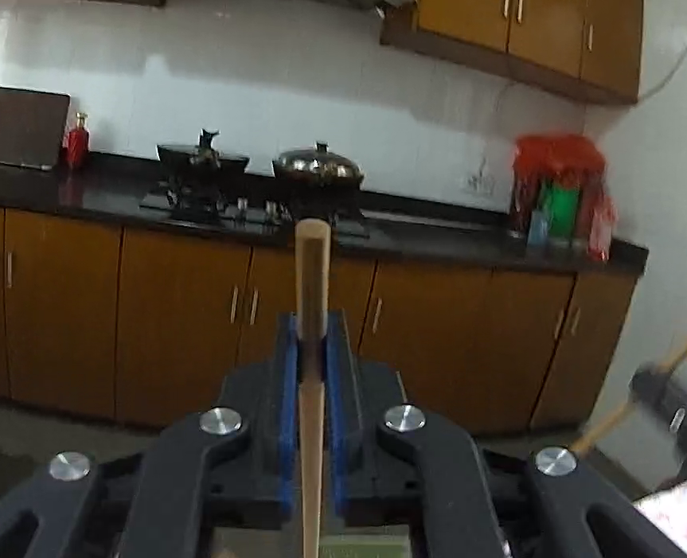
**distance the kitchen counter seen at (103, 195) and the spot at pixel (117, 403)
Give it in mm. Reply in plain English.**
Between the kitchen counter seen at (103, 195) and the spot at pixel (117, 403), the distance is 668 millimeters.

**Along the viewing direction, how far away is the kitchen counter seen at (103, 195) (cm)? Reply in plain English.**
The z-distance from the camera to the kitchen counter seen at (103, 195) is 138.4 centimeters.

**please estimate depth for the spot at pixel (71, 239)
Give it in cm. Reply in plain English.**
Looking through the camera, the spot at pixel (71, 239) is about 123.6 centimeters away.

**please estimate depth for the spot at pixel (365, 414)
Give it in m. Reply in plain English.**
The distance from the camera to the spot at pixel (365, 414) is 0.089 meters.

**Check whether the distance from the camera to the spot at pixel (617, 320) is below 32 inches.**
No

